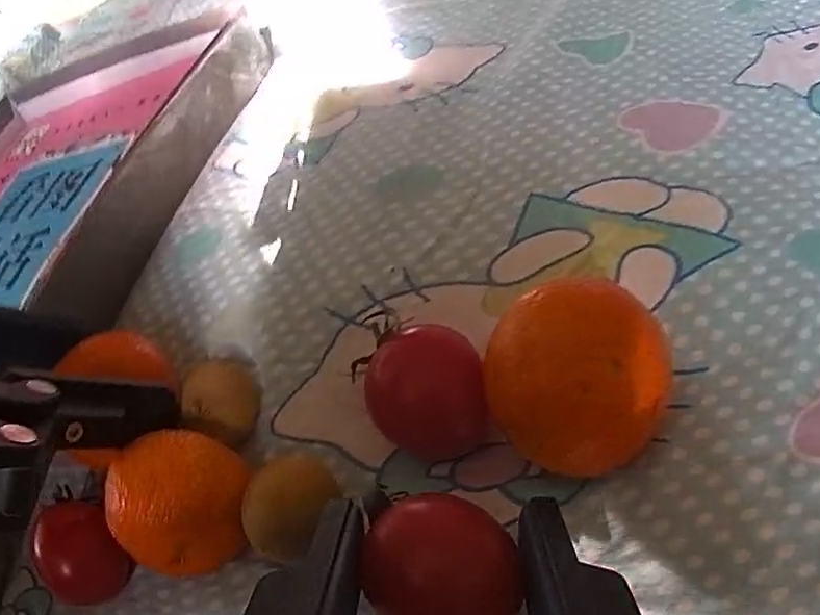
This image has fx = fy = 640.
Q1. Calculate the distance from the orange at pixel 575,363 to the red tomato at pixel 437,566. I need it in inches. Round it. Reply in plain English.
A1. The orange at pixel 575,363 and the red tomato at pixel 437,566 are 2 in apart.

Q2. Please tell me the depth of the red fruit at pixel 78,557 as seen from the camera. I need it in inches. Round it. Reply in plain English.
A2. The camera's distance to the red fruit at pixel 78,557 comes out to 6 in.

